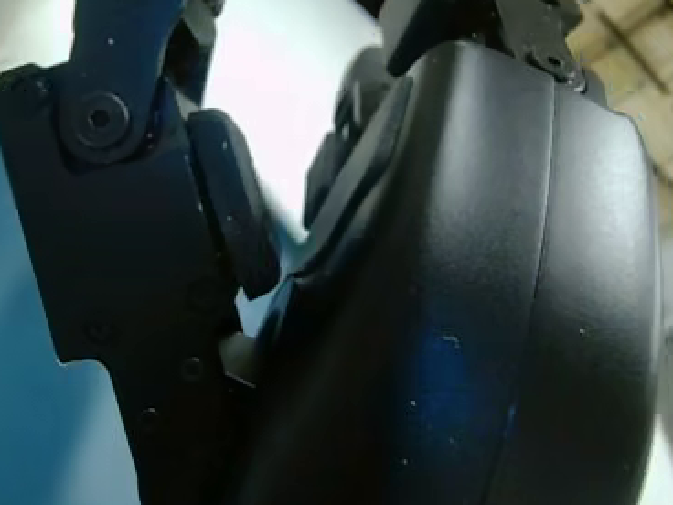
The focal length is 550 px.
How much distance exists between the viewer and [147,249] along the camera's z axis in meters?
0.072

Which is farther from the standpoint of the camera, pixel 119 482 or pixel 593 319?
pixel 119 482

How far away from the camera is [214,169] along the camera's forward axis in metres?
0.075

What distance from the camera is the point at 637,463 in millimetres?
69

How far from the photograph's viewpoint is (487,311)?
6.6cm

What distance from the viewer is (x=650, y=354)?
0.072 meters

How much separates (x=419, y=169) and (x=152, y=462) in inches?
2.01

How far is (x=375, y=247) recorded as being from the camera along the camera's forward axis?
0.221 feet

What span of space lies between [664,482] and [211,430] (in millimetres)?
520

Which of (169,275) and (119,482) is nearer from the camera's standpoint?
(169,275)

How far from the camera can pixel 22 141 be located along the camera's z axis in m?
0.068

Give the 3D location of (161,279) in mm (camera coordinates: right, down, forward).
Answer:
(-23, 4, 72)

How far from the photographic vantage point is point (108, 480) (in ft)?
0.525

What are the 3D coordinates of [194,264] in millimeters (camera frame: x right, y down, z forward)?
(-19, 2, 73)

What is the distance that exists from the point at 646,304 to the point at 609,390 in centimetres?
1.3

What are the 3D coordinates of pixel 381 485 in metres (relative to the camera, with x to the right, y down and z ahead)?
(0.004, 0.023, 0.060)

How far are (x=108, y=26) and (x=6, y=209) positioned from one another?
0.128 m

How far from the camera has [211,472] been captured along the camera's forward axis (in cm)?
7.4

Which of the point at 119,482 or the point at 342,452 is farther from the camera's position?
the point at 119,482

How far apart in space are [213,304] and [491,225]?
0.037 metres
